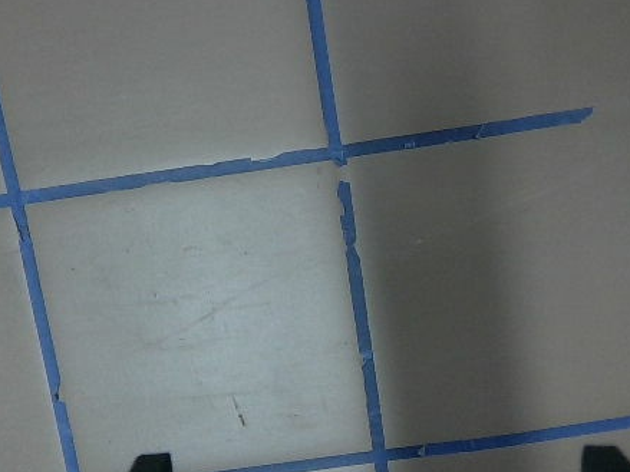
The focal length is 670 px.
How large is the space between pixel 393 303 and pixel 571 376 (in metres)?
0.15

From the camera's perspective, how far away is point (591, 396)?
51.2 cm

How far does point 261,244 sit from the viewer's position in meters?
0.50

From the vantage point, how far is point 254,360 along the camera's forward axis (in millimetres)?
511

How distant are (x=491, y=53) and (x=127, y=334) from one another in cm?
34.0

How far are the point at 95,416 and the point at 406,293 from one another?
260mm

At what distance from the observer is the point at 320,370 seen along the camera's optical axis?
51.2 centimetres

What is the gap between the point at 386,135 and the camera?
0.48 meters

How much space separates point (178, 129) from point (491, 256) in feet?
0.81

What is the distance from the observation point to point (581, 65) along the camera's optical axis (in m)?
0.47

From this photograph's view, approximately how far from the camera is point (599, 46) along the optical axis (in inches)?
18.40

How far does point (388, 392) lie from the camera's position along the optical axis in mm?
514

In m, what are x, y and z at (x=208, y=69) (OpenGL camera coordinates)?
(-0.076, 0.119, -0.474)

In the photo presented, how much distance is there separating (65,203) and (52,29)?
0.12m

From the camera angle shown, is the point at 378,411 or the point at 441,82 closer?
the point at 441,82

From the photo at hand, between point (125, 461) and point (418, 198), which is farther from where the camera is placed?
point (125, 461)

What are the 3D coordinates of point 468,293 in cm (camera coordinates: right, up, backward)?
(11.5, -4.3, -50.0)

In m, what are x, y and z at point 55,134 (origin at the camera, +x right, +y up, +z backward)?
(-0.189, 0.074, -0.484)

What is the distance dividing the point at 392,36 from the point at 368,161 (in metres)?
0.09

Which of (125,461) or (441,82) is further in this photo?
(125,461)

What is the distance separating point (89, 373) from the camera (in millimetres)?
515
